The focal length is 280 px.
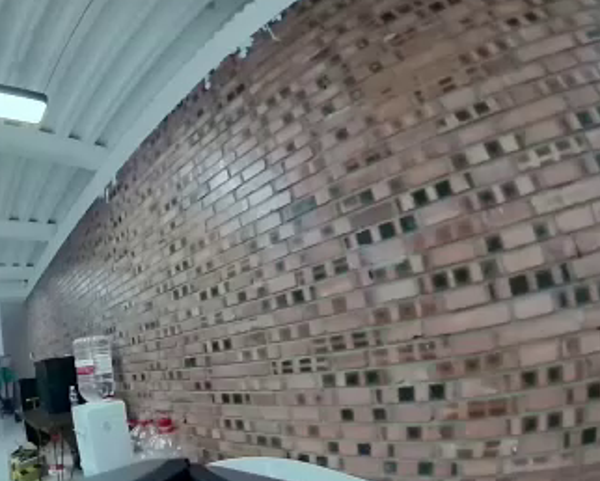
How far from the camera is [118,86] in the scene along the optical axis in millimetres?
1630

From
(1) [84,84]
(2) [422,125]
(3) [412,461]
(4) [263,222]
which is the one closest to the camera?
(3) [412,461]

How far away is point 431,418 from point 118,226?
1970 mm

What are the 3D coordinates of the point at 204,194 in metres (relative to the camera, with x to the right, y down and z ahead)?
(-0.432, -0.228, 1.301)

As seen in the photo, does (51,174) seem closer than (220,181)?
No

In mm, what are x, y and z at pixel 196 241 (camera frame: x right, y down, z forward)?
(-476, -10, 1288)

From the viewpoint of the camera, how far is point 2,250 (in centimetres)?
251.9

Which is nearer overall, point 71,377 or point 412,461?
point 412,461

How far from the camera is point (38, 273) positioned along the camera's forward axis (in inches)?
109.68

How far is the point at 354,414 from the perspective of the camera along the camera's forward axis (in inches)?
33.27

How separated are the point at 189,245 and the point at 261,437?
37.17 inches

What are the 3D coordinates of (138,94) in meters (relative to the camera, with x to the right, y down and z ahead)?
(-1.020, -1.101, 1.758)

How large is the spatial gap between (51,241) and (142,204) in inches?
84.26

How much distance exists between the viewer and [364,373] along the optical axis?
34.06 inches

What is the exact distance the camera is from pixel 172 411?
3.985 ft

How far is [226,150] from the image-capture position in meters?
1.27

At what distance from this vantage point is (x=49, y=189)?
6.874 feet

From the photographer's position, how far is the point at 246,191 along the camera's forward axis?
118.5 centimetres

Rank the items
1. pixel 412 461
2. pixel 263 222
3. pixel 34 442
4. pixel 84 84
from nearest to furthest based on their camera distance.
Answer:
pixel 412 461, pixel 263 222, pixel 84 84, pixel 34 442

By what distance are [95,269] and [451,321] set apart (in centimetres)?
222.5

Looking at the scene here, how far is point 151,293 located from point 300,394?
100.7cm

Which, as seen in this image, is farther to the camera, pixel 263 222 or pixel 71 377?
pixel 71 377

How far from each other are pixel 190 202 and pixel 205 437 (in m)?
1.18
